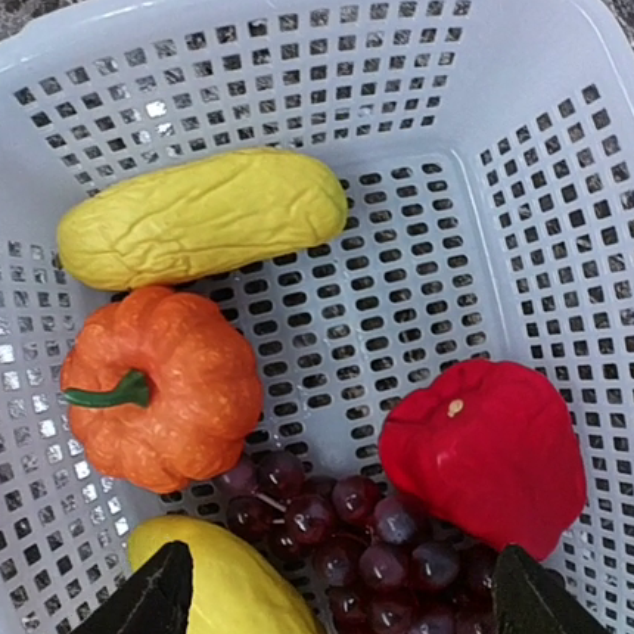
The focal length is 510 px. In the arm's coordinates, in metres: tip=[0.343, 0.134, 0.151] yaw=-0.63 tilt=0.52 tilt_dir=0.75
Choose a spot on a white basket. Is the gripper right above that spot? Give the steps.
White basket: pixel (475, 98)
Going straight down, the gripper lands at: (312, 450)
Gap right in the image ≈ 0.067 m
Gap up in the image ≈ 0.151 m
Image right, in the arm's axes = (cos(yaw), sin(yaw)) = (cos(-0.63), sin(-0.63)) = (0.808, -0.589)
Image up, in the arm's axes = (-sin(yaw), cos(yaw)) = (0.589, 0.808)
Move = gap right × image right + gap up × image up = 0.067 × (0.808, -0.589) + 0.151 × (0.589, 0.808) = (0.143, 0.083) m
New position = tip + move = (0.343, 0.134) + (0.143, 0.083) = (0.486, 0.217) m
Distance to move = √(0.143² + 0.083²) = 0.165 m
Lined up (within 0.02 m)? 0.165 ≥ 0.02, so no
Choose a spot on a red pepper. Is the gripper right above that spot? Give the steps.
Red pepper: pixel (481, 444)
Going straight down, the gripper lands at: (312, 450)
Gap right in the image ≈ 0.055 m
Gap up in the image ≈ 0.013 m
Image right, in the arm's axes = (cos(yaw), sin(yaw)) = (cos(-0.63), sin(-0.63)) = (0.808, -0.589)
Image up, in the arm's axes = (-sin(yaw), cos(yaw)) = (0.589, 0.808)
Move = gap right × image right + gap up × image up = 0.055 × (0.808, -0.589) + 0.013 × (0.589, 0.808) = (0.052, -0.022) m
New position = tip + move = (0.343, 0.134) + (0.052, -0.022) = (0.395, 0.112) m
Distance to move = √(0.052² + (-0.022)²) = 0.056 m
Lined up (within 0.02 m)? 0.056 ≥ 0.02, so no
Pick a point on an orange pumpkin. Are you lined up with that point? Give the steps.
Orange pumpkin: pixel (159, 382)
Going straight down, the gripper lands at: (312, 450)
Gap right in the image ≈ -0.056 m
Gap up in the image ≈ 0.035 m
Image right, in the arm's axes = (cos(yaw), sin(yaw)) = (cos(-0.63), sin(-0.63)) = (0.808, -0.589)
Image up, in the arm's axes = (-sin(yaw), cos(yaw)) = (0.589, 0.808)
Move = gap right × image right + gap up × image up = -0.056 × (0.808, -0.589) + 0.035 × (0.589, 0.808) = (-0.025, 0.061) m
New position = tip + move = (0.343, 0.134) + (-0.025, 0.061) = (0.318, 0.195) m
Distance to move = √((-0.025)² + 0.061²) = 0.066 m
Lined up (within 0.02 m)? 0.066 ≥ 0.02, so no
